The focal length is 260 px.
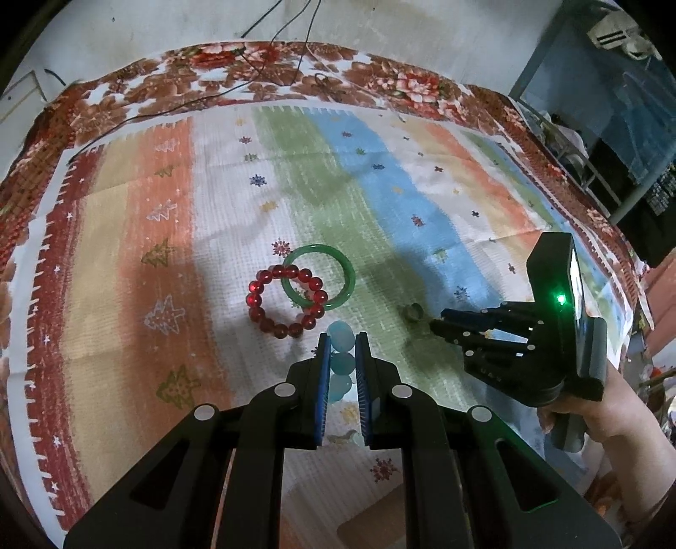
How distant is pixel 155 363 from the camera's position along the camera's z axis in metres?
0.170

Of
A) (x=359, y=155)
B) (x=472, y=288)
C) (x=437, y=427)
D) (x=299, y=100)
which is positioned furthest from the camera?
(x=299, y=100)

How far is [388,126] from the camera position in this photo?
1.678 ft

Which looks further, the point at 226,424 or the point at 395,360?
the point at 395,360

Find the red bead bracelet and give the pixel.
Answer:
(287, 302)

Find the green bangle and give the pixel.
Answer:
[319,277]

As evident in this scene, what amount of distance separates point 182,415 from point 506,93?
171.3 cm

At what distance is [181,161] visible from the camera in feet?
0.972

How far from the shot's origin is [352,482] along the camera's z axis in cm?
16.4

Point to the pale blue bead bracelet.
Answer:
(340, 346)

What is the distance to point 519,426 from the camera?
216mm

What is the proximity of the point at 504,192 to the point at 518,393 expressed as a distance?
1.779 feet

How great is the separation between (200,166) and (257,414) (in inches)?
13.88

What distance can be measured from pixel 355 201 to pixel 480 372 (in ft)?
0.847

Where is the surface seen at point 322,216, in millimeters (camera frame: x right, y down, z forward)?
(-24, -76, 306)

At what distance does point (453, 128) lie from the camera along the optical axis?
25.94 inches

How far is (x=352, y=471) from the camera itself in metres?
0.169

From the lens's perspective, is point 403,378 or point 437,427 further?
point 403,378

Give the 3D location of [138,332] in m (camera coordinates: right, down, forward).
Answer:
(-0.183, 0.048, 0.178)

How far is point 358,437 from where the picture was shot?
7.39 inches
